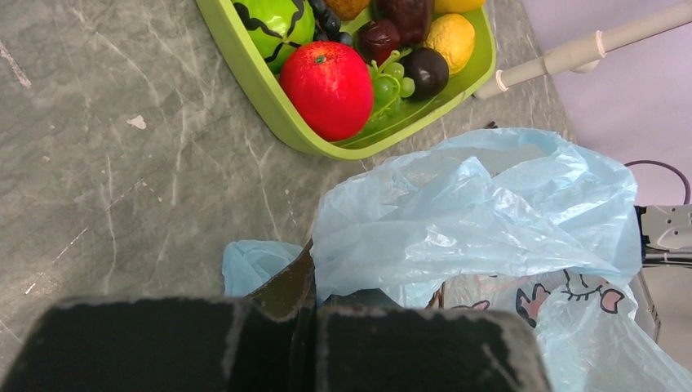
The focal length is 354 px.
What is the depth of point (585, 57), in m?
0.435
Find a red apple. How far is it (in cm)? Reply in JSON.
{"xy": [326, 77], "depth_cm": 25.9}
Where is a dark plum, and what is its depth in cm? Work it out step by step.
Location: (427, 69)
Opposite edges: (421, 47), (431, 95)
Size in pixels = sqrt((431 - 421)**2 + (95 - 47)**2) = 49 px
True size ~ 5.7 cm
Depth = focal length * true size / size in pixels = 354 * 5.7 / 49 = 41.2 cm
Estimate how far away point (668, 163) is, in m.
0.749
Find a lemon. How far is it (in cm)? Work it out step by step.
Location: (453, 37)
Opposite edges: (435, 20), (468, 59)
Size in pixels = sqrt((468 - 435)**2 + (59 - 20)**2) = 51 px
True size ~ 6.5 cm
Depth = focal length * true size / size in pixels = 354 * 6.5 / 51 = 45.1 cm
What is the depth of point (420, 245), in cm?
9.7
